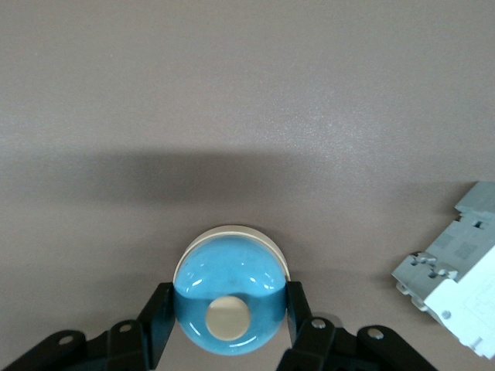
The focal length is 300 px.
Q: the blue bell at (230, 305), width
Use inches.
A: 2.1in
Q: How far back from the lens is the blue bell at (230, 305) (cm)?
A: 12.8cm
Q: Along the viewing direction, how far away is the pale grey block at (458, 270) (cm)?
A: 13.7cm
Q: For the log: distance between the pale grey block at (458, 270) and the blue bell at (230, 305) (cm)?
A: 10.6cm
